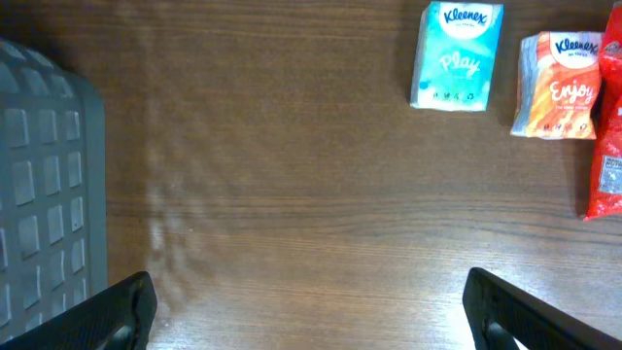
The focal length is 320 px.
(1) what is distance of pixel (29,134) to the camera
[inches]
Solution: About 8.3 in.
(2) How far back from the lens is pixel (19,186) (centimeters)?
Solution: About 20.7 cm.
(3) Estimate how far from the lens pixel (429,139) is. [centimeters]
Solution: About 27.0 cm.
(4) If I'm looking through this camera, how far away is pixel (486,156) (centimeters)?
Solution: About 26.8 cm.
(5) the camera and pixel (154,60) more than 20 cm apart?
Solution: Yes.
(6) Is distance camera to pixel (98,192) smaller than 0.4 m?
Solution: Yes.
